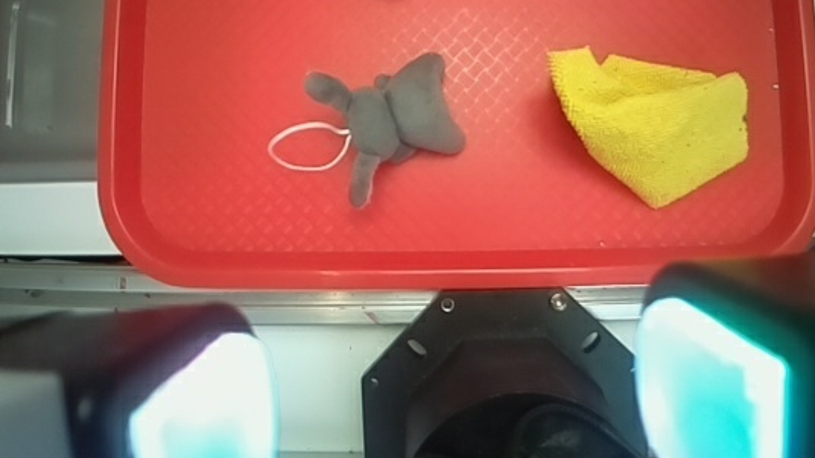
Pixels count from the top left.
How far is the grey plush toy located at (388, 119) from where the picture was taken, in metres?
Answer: 0.259 m
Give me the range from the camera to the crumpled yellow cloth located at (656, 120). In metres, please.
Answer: 0.239 m
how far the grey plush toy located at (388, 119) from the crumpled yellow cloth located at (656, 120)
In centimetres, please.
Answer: 13.3 cm
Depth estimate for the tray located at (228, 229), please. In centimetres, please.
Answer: 28.1 cm
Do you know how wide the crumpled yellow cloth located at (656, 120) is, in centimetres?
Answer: 7.0 cm
